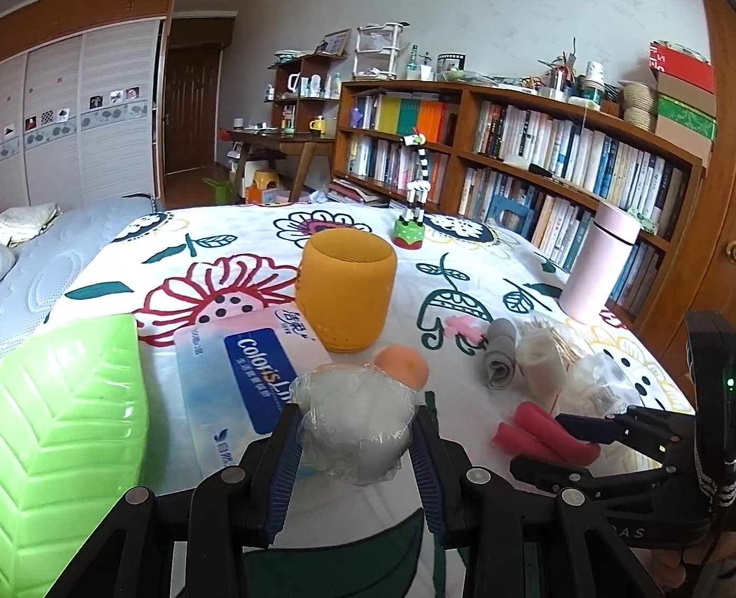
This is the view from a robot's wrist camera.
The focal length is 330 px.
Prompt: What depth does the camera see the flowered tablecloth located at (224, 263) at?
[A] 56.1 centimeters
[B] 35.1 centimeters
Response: [B]

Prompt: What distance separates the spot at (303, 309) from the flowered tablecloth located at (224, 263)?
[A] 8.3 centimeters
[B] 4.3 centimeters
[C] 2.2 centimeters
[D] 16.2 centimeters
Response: [D]

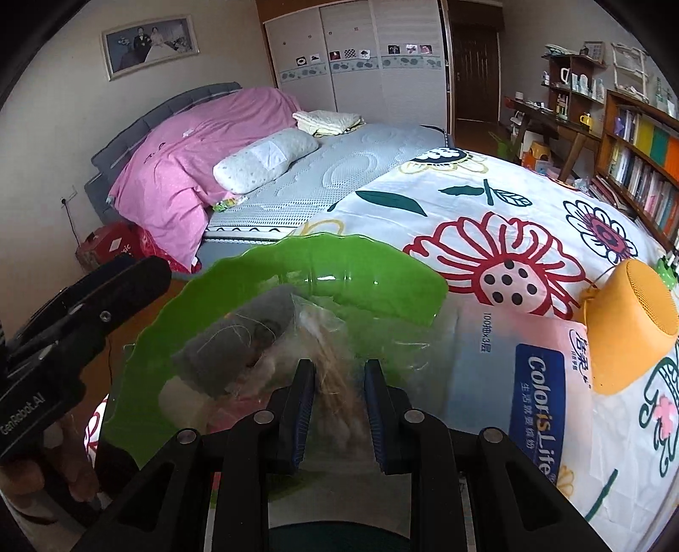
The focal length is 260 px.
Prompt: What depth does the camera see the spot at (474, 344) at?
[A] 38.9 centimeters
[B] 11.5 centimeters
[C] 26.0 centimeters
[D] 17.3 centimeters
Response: [B]

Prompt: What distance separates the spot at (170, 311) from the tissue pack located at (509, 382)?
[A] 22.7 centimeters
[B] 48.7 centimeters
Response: [A]

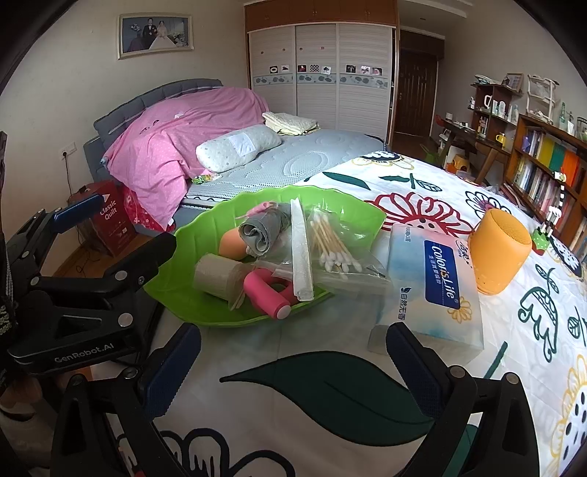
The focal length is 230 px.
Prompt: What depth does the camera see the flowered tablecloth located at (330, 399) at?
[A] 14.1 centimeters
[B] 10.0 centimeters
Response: [A]

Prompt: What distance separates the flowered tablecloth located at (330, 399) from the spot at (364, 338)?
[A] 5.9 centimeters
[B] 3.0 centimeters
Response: [A]

